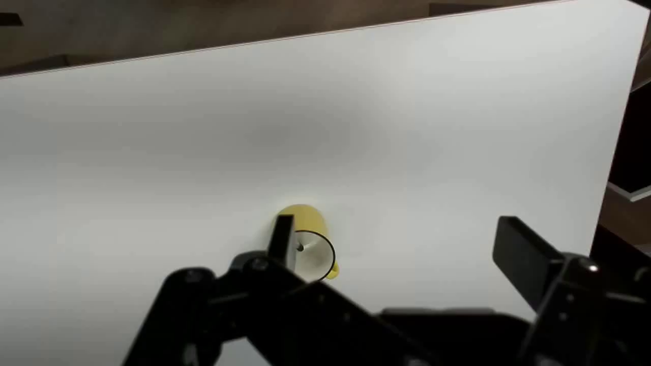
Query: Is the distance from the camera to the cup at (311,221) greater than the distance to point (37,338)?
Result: No.
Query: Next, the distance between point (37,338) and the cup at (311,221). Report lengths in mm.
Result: 527
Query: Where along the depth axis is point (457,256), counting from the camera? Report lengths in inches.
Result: 26.9
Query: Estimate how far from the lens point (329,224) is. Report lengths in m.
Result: 0.616
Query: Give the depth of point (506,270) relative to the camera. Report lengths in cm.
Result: 15.0
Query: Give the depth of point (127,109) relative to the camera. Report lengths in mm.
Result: 493
